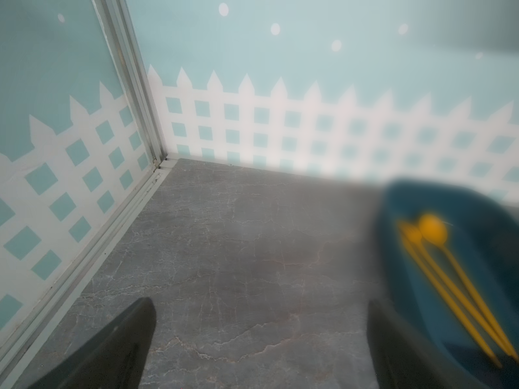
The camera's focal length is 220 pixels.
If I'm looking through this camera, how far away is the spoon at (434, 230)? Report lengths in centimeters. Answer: 32.9
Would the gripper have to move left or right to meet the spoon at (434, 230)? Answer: right
